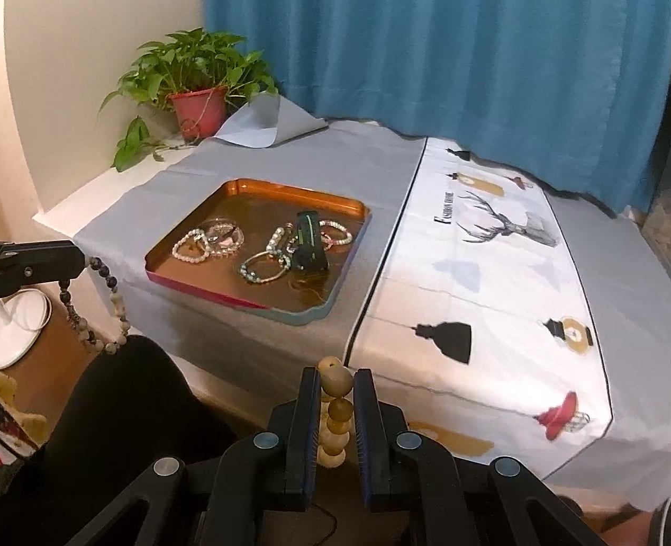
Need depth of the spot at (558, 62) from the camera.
around 49 centimetres
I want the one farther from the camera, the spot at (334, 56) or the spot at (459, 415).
the spot at (334, 56)
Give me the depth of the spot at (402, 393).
around 32 centimetres
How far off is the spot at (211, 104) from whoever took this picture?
around 67 centimetres
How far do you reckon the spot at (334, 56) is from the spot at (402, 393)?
around 78 centimetres
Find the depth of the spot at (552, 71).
around 51 centimetres
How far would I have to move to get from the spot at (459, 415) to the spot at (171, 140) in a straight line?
around 93 centimetres
